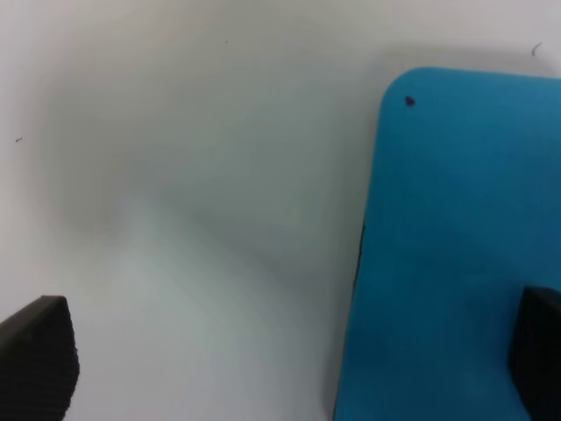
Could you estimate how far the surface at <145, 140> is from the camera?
15.9 cm
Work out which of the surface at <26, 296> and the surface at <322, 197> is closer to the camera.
the surface at <322, 197>
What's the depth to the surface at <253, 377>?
14.8 cm
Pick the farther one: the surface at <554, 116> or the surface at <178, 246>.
the surface at <178, 246>
